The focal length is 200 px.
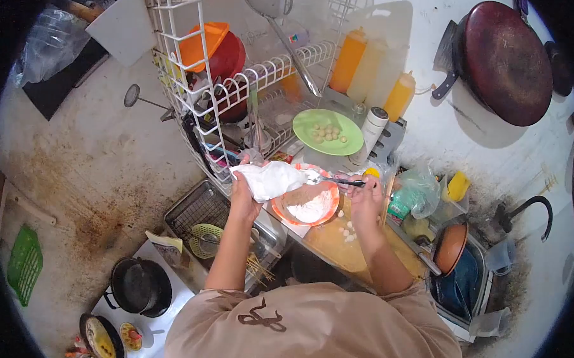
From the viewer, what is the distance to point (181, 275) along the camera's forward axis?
1.951 ft

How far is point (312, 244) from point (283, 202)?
5.72 inches

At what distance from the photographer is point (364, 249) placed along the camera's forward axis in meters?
0.368

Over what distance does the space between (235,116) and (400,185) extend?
57.3 centimetres

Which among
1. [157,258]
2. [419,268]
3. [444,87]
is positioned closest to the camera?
[444,87]

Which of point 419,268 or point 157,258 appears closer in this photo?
point 419,268

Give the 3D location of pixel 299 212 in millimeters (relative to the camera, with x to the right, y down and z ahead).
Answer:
(34, 94, 544)

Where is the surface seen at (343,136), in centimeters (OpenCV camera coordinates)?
(15.5, -11.7, 51.8)

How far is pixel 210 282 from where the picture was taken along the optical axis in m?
0.357

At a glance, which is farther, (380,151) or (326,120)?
(380,151)

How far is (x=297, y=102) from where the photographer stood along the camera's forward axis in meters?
0.723

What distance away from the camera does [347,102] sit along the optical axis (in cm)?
59.9

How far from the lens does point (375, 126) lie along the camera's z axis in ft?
1.704

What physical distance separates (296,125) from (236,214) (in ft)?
0.930

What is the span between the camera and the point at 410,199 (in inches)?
20.60

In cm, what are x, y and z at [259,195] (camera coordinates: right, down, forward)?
(-5.6, 3.3, 39.8)

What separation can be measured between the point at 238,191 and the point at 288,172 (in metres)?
0.113

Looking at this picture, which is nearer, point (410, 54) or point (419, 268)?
point (410, 54)

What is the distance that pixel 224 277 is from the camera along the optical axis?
35.7cm

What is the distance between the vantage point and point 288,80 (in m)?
0.708

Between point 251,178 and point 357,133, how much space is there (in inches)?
12.82

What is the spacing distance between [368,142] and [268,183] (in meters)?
0.363

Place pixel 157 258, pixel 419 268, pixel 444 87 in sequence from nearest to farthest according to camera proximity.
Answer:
1. pixel 444 87
2. pixel 419 268
3. pixel 157 258
